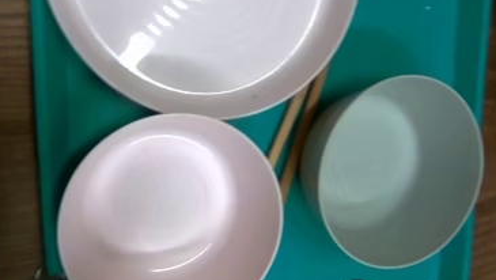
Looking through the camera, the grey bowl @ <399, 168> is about 330 mm away.
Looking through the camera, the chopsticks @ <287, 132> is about 289 mm away.
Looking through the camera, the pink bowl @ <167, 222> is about 270 mm away.
